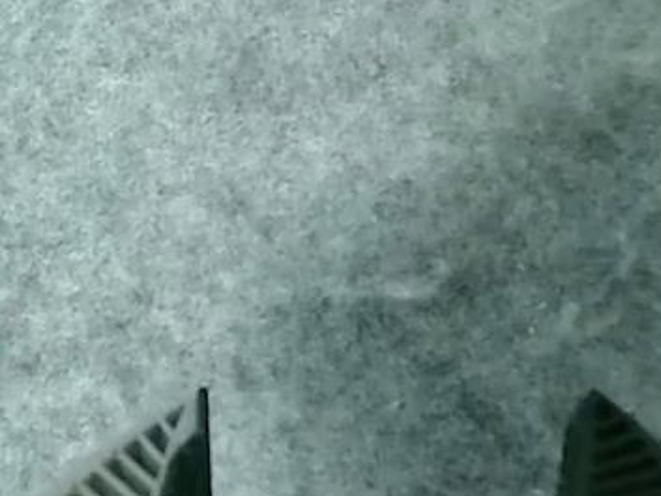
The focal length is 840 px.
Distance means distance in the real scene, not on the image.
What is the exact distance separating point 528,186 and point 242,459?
0.072m

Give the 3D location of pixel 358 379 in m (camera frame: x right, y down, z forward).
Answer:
(0.005, 0.024, 0.153)

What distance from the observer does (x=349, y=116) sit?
0.528 ft

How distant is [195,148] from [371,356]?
53 millimetres

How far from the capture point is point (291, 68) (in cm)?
16.4

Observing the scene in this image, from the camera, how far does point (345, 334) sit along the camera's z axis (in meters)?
0.155

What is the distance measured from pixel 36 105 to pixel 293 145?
0.182 feet

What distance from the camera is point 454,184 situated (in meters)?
0.156

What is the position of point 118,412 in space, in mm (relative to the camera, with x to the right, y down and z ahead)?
(-41, 32, 161)

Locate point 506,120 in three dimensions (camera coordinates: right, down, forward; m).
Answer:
(0.032, -0.023, 0.155)

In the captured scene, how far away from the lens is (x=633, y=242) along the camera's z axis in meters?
0.148

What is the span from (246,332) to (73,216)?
43 mm

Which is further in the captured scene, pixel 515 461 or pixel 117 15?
pixel 117 15

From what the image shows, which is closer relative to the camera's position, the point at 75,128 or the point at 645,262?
the point at 645,262

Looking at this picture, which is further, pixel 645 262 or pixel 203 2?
pixel 203 2

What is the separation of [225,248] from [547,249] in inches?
2.34

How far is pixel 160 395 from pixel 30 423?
0.028 metres

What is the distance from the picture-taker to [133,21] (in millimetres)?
172

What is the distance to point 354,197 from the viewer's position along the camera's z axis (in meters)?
0.159

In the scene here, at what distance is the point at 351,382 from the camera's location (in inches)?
6.03

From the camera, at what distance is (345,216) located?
15.8 centimetres
